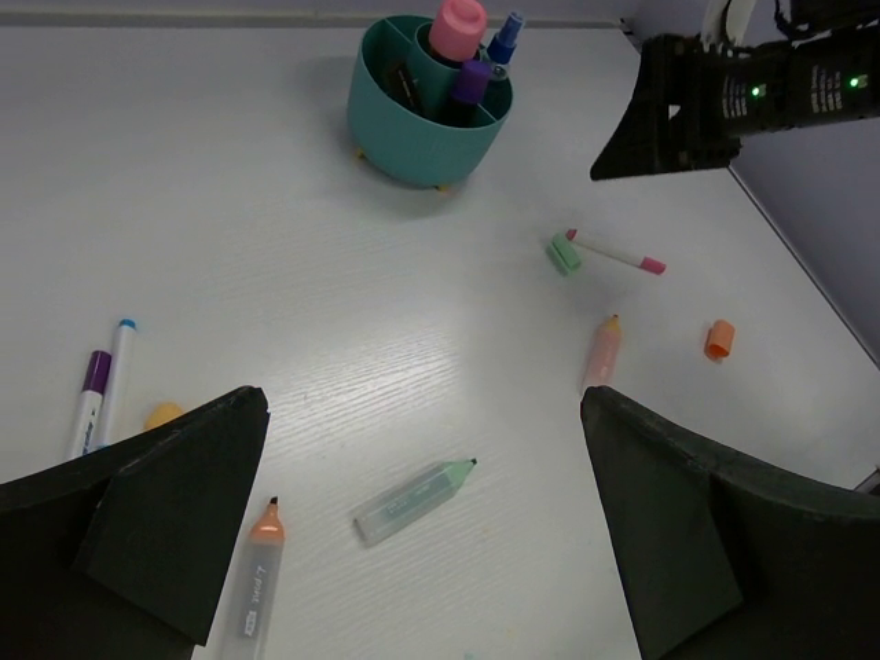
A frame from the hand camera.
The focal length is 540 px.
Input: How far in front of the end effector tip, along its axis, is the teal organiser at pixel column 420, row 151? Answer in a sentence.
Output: Looking down the gripper's axis, the fingertips are behind the teal organiser at pixel column 420, row 151 by 36.5 cm.
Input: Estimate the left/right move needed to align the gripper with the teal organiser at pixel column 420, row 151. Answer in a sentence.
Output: Measured left/right from the fingertips, the teal organiser at pixel column 420, row 151 sits 1.5 cm left.
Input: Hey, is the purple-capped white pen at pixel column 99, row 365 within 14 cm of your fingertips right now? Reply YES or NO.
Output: NO
